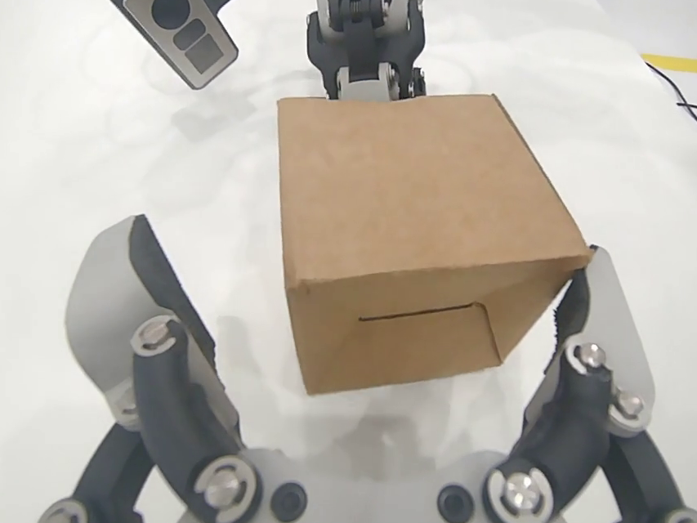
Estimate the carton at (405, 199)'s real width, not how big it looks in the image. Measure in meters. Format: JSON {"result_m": 0.079}
